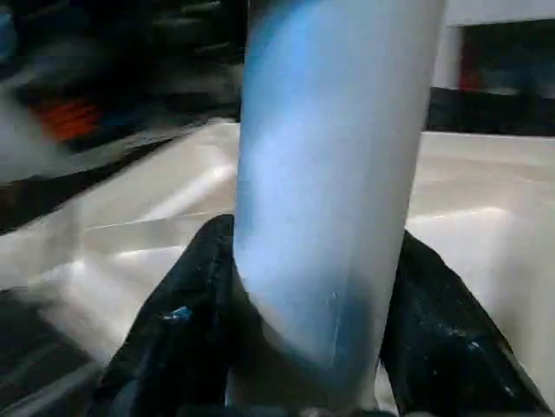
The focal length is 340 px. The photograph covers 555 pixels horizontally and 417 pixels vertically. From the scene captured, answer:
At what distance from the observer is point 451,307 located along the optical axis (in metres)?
0.068

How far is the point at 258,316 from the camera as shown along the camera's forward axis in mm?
74

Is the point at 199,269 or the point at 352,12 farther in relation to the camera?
the point at 199,269

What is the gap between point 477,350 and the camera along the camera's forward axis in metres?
0.060

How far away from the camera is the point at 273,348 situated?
75mm

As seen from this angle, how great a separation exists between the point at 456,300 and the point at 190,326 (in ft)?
0.178

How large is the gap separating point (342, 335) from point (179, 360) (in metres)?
0.033

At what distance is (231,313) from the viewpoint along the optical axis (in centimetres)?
8.0

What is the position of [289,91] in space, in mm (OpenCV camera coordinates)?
(2, -22, 60)

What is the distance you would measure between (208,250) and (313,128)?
40 mm

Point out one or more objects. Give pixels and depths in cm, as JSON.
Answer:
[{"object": "tube", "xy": [334, 174], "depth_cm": 6.2}]

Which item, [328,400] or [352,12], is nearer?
[352,12]

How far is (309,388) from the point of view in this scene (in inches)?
3.00

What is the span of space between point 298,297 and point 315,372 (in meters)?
0.019

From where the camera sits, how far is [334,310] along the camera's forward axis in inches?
2.75

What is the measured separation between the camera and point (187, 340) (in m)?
0.066

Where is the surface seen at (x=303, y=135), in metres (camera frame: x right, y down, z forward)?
(0.005, -0.014, 0.061)
